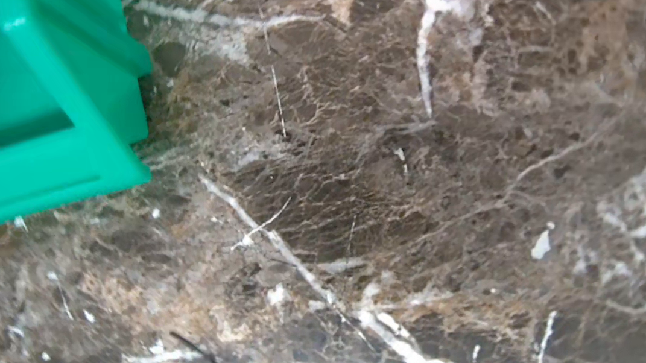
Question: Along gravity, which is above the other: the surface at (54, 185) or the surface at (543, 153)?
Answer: The surface at (54, 185).

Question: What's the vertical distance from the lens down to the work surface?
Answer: Approx. 7.0 inches.

